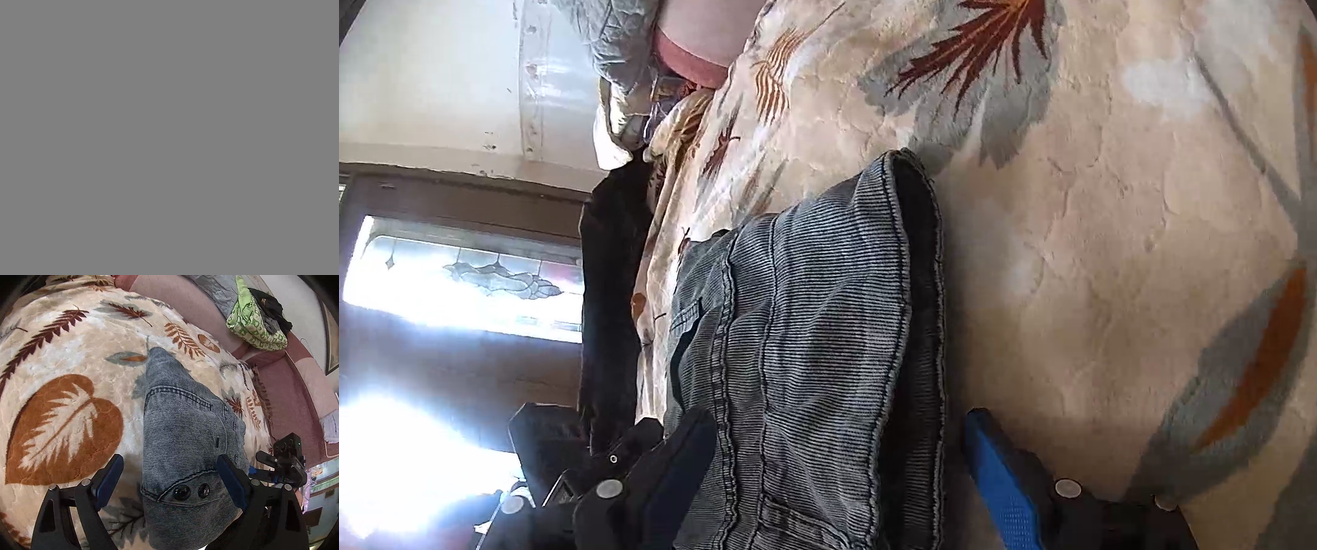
### Report the depth difference of the point at [137, 381] with respect to the point at [183, 401]. Answer in centimeters. Roughly is fine. Digits only.
4

### I'm trying to figure out if the green patterned cloth seen at [253, 325] or the point at [153, 345] is closer to the camera. Which?
point at [153, 345]

### Let me know the depth of the point at [163, 329]. Answer in centimeters. Roughly is fine. Digits only.
27

### Does the point at [277, 417] appear deeper in the image than the point at [250, 453]?
Yes

### Work out how far the point at [109, 473] is from the camera's viewpoint. Answer in centimeters. Roughly is fine. Digits only.
8

### Calculate the distance from the point at [163, 329] to the point at [277, 417]. Answer in centimeters. Roughly is fine. Digits only.
72

